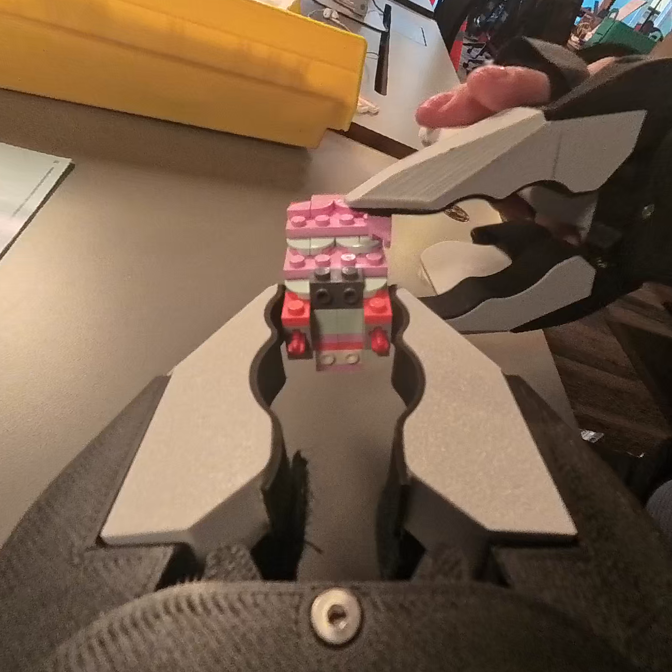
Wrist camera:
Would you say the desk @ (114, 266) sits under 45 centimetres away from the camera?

yes

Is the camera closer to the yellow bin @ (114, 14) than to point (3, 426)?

no

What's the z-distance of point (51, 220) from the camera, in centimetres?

22.8 centimetres

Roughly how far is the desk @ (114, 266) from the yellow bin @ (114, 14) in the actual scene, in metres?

0.182 metres

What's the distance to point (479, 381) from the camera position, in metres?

0.092 metres

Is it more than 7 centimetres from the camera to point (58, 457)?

yes

